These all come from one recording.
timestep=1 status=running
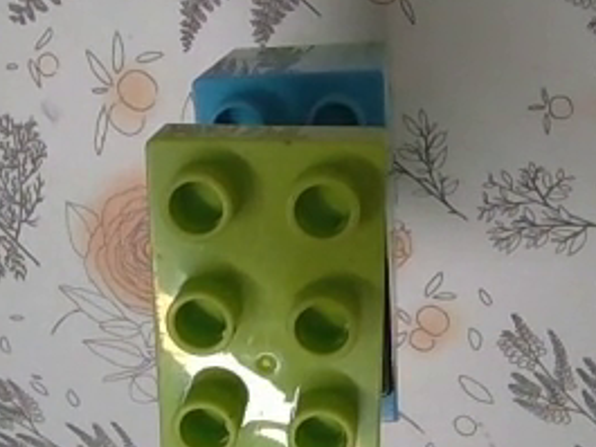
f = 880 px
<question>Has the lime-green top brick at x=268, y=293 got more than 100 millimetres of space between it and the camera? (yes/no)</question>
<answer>Yes</answer>
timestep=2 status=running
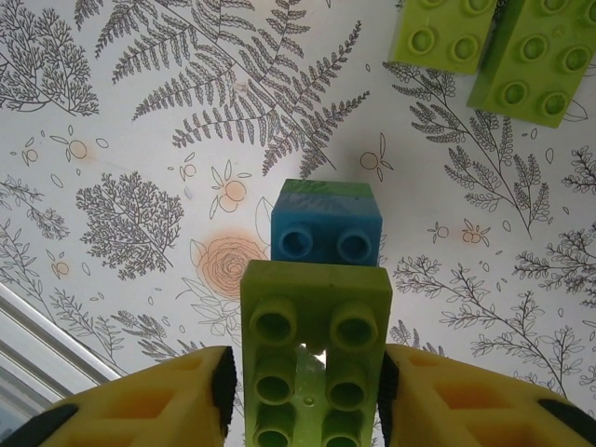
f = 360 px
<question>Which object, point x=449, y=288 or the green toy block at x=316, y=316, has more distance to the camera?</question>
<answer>point x=449, y=288</answer>
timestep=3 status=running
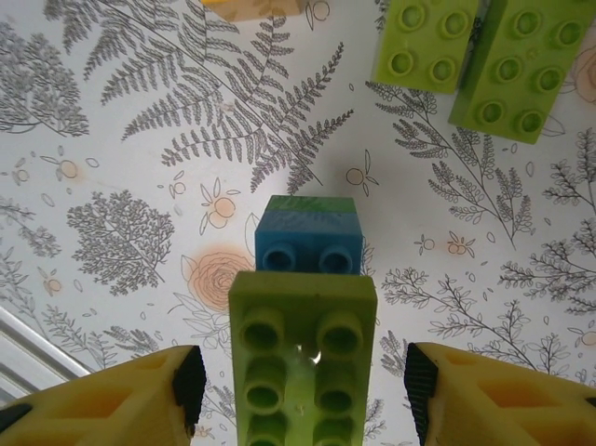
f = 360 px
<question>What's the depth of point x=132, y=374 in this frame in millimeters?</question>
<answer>74</answer>
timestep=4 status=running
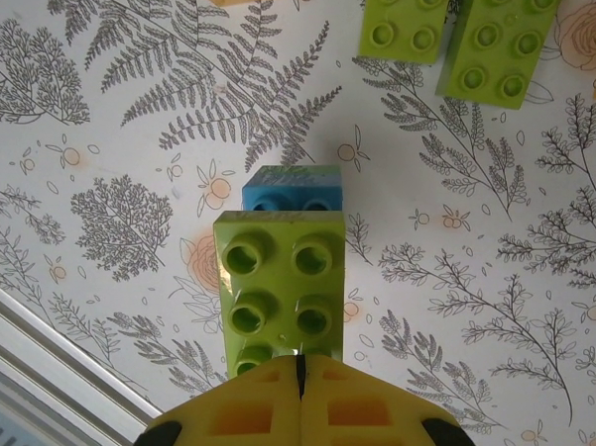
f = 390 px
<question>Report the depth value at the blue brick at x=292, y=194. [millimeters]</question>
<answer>122</answer>
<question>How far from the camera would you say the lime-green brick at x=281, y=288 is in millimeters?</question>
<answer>97</answer>
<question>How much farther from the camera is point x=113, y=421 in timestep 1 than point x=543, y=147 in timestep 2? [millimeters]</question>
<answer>93</answer>
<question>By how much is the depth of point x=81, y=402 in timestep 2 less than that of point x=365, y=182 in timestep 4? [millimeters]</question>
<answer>130</answer>
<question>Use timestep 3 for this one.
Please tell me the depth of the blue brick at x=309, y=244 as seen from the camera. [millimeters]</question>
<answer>107</answer>
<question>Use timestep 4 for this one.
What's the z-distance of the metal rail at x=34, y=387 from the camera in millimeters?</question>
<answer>258</answer>
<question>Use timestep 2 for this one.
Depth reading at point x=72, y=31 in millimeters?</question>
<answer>161</answer>
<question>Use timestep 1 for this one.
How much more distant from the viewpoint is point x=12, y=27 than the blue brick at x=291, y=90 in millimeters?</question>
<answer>56</answer>
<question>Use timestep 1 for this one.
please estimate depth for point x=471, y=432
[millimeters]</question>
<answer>244</answer>
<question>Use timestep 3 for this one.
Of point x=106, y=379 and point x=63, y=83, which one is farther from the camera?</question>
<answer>point x=63, y=83</answer>
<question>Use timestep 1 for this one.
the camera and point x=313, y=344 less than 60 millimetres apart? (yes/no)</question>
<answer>No</answer>
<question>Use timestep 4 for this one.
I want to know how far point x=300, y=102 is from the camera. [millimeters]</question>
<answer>185</answer>
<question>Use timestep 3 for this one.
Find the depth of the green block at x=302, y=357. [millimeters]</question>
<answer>87</answer>
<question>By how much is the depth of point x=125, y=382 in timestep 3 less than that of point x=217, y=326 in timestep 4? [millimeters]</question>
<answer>158</answer>
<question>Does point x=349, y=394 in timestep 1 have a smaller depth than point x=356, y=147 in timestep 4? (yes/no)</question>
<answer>Yes</answer>
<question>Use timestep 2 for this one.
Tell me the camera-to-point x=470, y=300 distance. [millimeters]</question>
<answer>194</answer>
